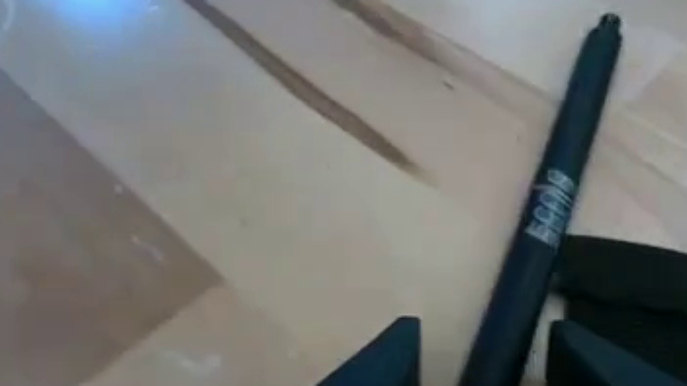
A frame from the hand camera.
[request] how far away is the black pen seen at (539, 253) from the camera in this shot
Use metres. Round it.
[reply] 0.12 metres
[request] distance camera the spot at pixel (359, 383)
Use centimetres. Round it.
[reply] 8 centimetres
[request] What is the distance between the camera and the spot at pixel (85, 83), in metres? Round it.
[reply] 0.17 metres
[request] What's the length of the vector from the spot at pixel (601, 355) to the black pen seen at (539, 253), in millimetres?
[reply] 41 millimetres
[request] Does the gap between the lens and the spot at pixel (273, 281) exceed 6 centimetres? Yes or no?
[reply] Yes
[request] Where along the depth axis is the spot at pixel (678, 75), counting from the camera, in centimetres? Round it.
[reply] 16 centimetres
